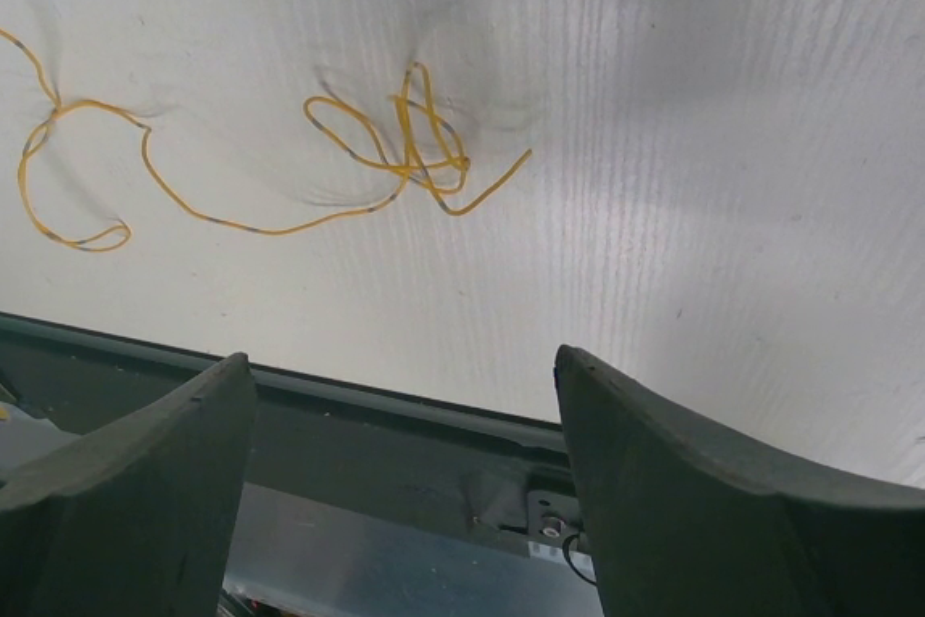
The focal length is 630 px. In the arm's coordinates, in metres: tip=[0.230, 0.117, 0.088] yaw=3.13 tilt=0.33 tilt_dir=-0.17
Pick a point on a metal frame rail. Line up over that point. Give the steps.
Metal frame rail: at (377, 537)
Going straight down, the gripper lands at: (486, 169)
Offset right in the picture ≈ -0.058 m
Offset up in the picture ≈ -0.368 m
Picture right, in the arm's axes = (cos(yaw), sin(yaw)) = (cos(3.13), sin(3.13)) = (-1.000, 0.012)
Picture up, in the arm's axes = (-sin(yaw), cos(yaw)) = (-0.012, -1.000)
Move = offset right × picture right + offset up × picture up = -0.058 × (-1.000, 0.012) + (-0.368) × (-0.012, -1.000) = (0.062, 0.367) m
Goal = tip + move = (0.230, 0.117) + (0.062, 0.367) = (0.292, 0.484) m
Distance to move = √(0.062² + 0.367²) = 0.372 m
Lined up before the move (within 0.02 m)? 0.372 ≥ 0.02, so no
